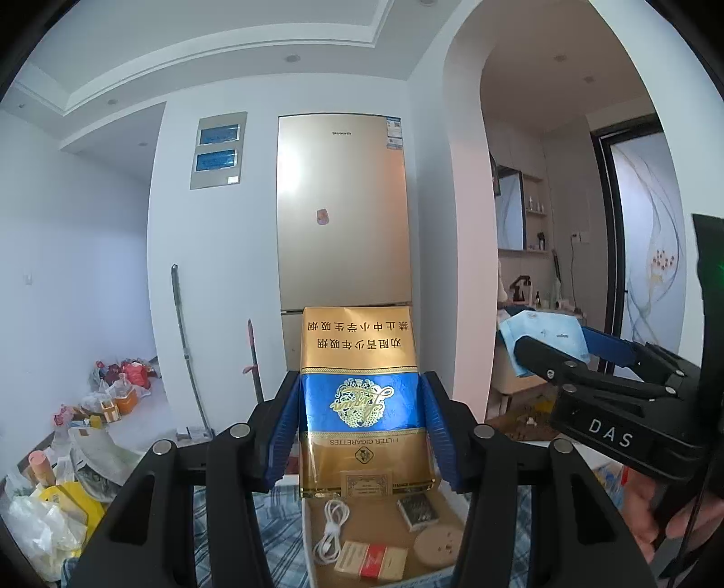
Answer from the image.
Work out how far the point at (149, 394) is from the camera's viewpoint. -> Roughly 207.1 cm.
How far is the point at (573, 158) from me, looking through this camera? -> The camera is 142.2 cm from the point at (573, 158).
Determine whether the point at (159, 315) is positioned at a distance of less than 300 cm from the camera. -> Yep.
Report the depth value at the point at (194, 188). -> I'd say 132.7 cm.
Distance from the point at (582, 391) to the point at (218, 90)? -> My estimate is 213.2 cm.
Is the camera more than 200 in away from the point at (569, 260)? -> Nope.
